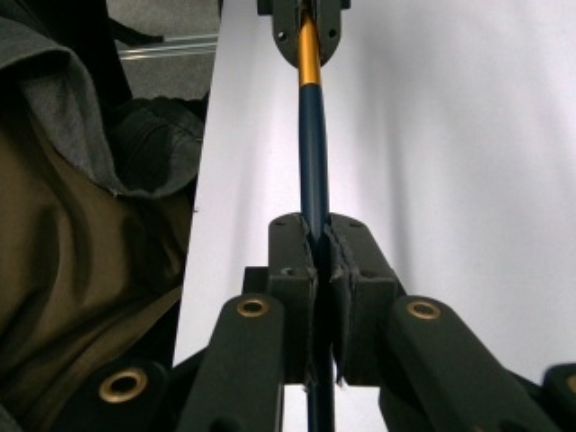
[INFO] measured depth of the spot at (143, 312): 0.329 m
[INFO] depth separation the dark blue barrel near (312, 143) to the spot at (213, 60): 1.032 m
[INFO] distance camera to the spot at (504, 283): 0.195 m
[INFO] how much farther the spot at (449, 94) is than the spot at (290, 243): 0.165 m
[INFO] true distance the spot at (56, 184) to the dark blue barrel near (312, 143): 0.283 m
